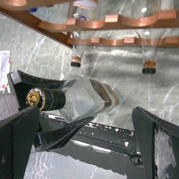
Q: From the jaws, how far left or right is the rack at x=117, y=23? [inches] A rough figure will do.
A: right 2 in
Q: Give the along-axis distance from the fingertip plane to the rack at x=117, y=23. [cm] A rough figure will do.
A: 20 cm
